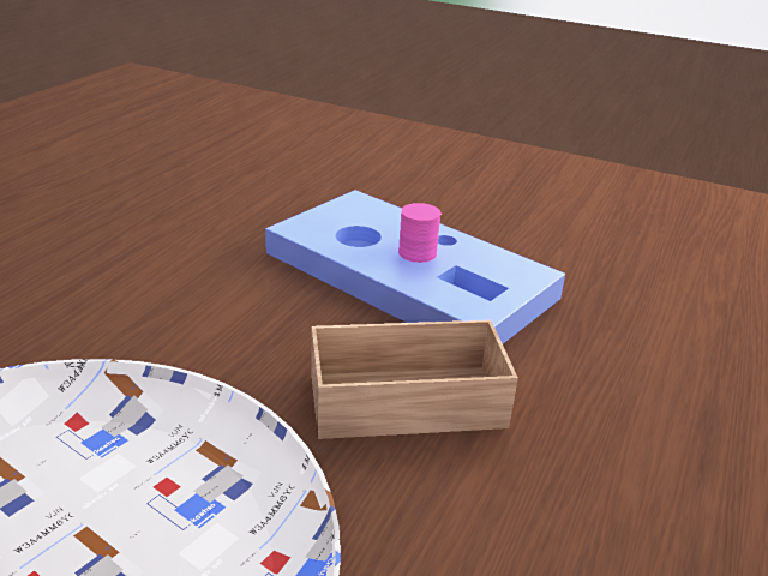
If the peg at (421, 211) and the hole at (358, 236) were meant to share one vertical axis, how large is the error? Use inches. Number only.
2

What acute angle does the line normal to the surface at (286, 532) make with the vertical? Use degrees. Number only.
27

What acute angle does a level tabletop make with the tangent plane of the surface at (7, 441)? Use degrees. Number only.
0

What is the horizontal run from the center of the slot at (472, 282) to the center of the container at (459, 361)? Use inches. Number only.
4

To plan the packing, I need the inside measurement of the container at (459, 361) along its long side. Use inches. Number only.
4

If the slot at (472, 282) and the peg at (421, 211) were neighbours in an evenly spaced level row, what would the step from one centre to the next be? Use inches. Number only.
2

